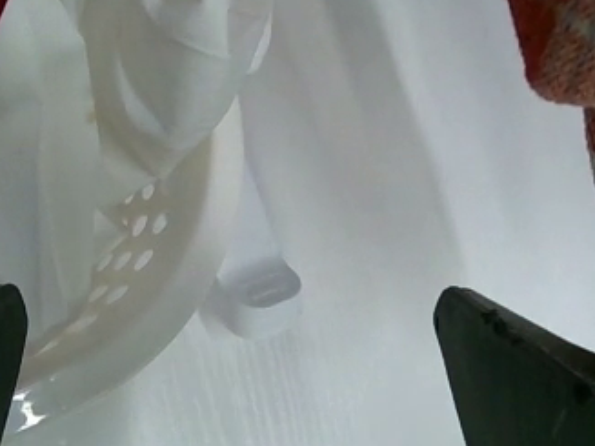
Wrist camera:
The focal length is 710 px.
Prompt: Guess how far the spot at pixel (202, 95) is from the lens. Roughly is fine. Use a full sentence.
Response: From where the picture was taken, the spot at pixel (202, 95) is about 15 centimetres away.

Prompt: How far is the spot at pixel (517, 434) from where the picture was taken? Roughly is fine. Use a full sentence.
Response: As far as I can tell, the spot at pixel (517, 434) is 11 centimetres from the camera.

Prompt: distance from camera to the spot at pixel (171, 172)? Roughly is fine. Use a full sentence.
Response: The camera's distance to the spot at pixel (171, 172) comes out to 19 centimetres.

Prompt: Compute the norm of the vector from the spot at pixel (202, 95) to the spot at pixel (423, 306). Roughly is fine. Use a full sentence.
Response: Measured in 3D, the distance from the spot at pixel (202, 95) to the spot at pixel (423, 306) is 20 centimetres.

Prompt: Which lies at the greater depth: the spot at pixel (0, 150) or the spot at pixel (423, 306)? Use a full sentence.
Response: Depth comparison of the spot at pixel (0, 150) and the spot at pixel (423, 306): the farther is the spot at pixel (423, 306).

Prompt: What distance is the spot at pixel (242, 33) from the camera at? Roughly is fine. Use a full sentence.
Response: The distance from the camera to the spot at pixel (242, 33) is 15 centimetres.

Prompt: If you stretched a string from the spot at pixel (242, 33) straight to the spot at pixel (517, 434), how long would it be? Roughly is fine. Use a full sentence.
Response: The vector from the spot at pixel (242, 33) to the spot at pixel (517, 434) has a length of 10 centimetres.

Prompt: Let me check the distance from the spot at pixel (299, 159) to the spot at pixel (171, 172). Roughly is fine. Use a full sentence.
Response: The direct distance between the spot at pixel (299, 159) and the spot at pixel (171, 172) works out to 12 centimetres.

